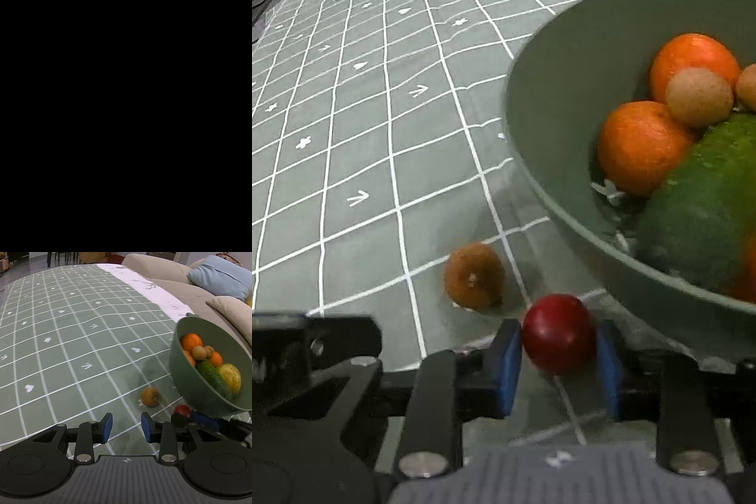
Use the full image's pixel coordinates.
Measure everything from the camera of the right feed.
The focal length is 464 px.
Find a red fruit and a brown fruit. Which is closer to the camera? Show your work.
Red fruit: pixel (559, 332), depth: about 13.5 cm
Brown fruit: pixel (473, 277), depth: about 18.0 cm
Depths: 13.5 < 18.0
Closer: red fruit
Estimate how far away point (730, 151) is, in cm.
14.1
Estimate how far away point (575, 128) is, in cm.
19.9
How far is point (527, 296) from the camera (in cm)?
19.4
